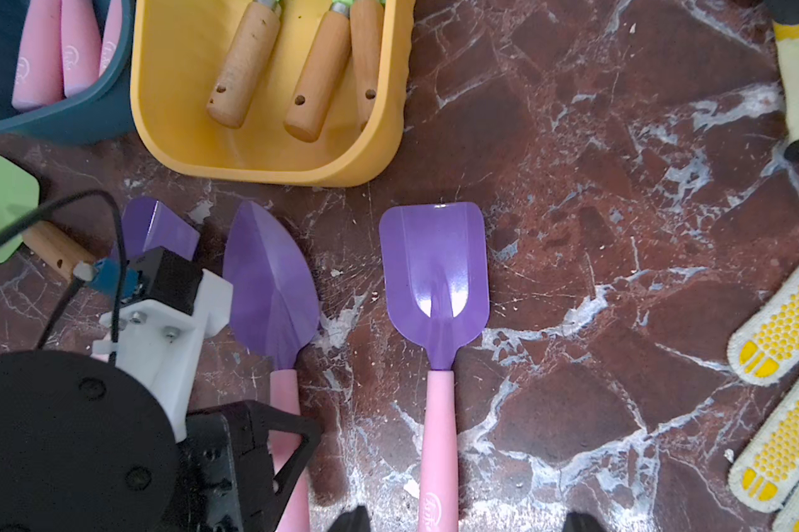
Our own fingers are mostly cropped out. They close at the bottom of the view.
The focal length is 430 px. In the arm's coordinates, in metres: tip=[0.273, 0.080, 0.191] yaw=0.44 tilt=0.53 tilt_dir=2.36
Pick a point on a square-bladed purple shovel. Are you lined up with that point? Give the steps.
Square-bladed purple shovel: at (437, 326)
Where the gripper would land: (520, 379)
Error right in the picture ≈ -0.054 m
Error up in the picture ≈ 0.032 m
Picture right, in the arm's axes = (cos(yaw), sin(yaw)) = (cos(0.44), sin(0.44)) = (0.905, 0.426)
Picture up, in the arm's axes = (-sin(yaw), cos(yaw)) = (-0.426, 0.905)
Move = error right × picture right + error up × picture up = -0.054 × (0.905, 0.426) + 0.032 × (-0.426, 0.905) = (-0.063, 0.006) m
Target = tip + move = (0.273, 0.080) + (-0.063, 0.006) = (0.210, 0.086) m
Distance to move = √((-0.063)² + 0.006²) = 0.063 m
Lined up (within 0.02 m)? 0.063 ≥ 0.02, so no
